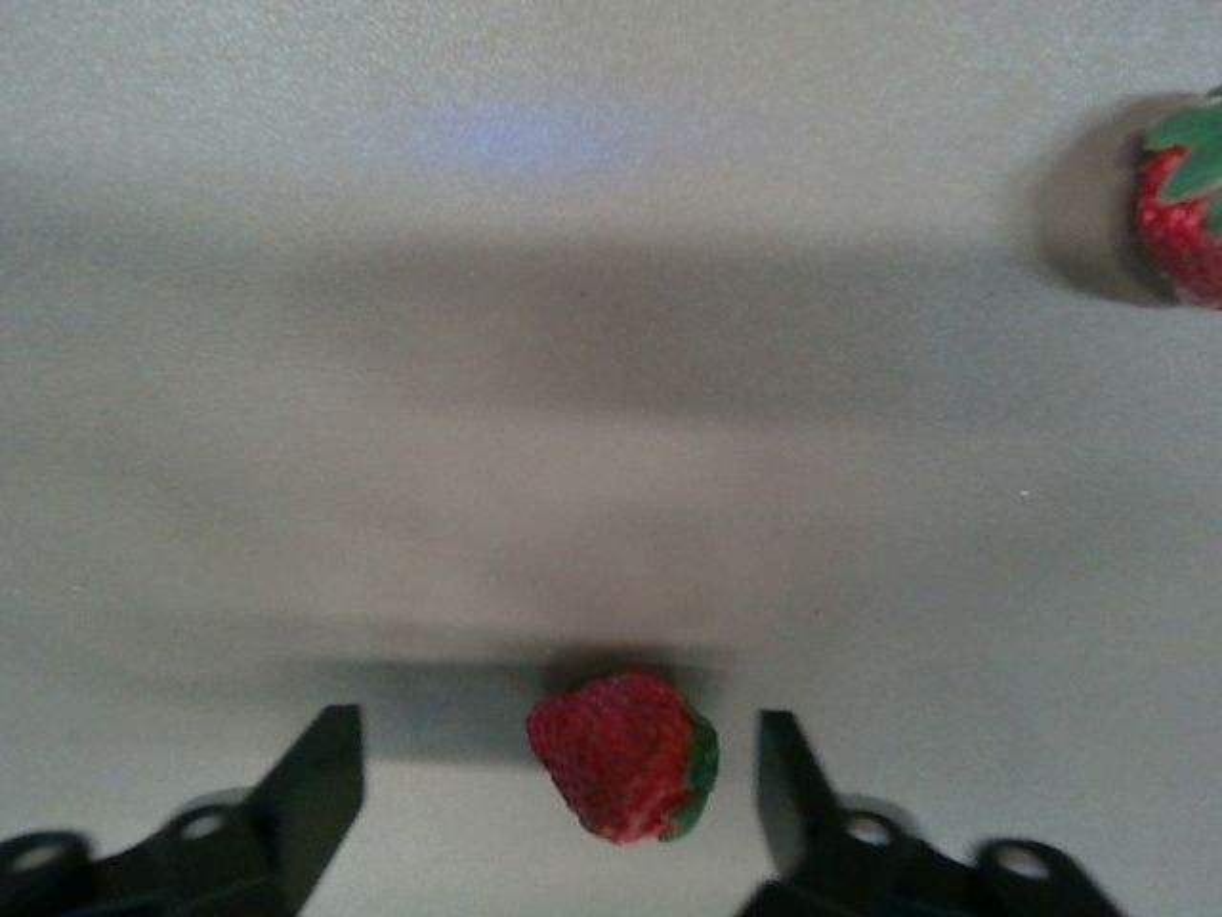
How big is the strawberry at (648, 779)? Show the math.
Actual span ≈ 3.5 cm
Edge pixels: (588, 685), (683, 835)
Apparent span = √((683 - 588)² + (835 - 685)²) = 178 px
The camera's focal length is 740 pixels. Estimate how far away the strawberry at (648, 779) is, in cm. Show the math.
Distance from the camera = focal length × actual span / apparent span = 740 × 3.5 / 178 = 14.6 cm
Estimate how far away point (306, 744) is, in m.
0.132
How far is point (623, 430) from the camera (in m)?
0.141
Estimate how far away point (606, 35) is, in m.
0.117
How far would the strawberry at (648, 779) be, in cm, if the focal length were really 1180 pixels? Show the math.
Distance from the camera = focal length × actual span / apparent span = 1180 × 3.5 / 178 = 23.2 cm
